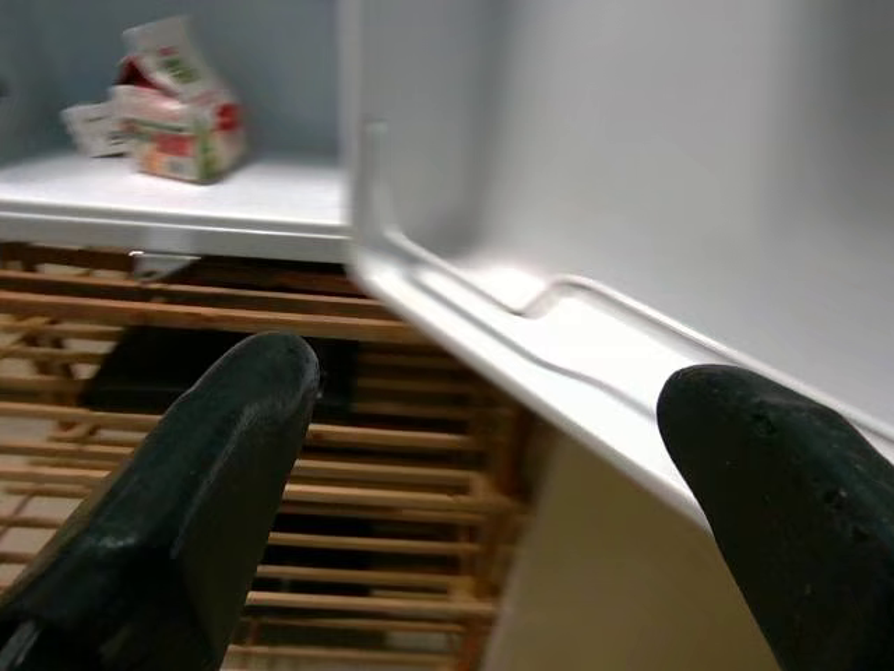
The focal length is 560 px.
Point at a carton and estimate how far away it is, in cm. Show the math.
Location: (178, 112)
Endpoints: (121, 120), (226, 88)
Apparent size = √((226 − 121)² + (120 − 88)²) = 110 px
Actual size ≈ 8.8 cm
Distance from the camera = focal length × actual size ÷ apparent size = 560 × 8.8 ÷ 110 = 44.8 cm
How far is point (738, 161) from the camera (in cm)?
20.5
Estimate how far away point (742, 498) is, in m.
0.079
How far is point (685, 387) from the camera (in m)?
0.094
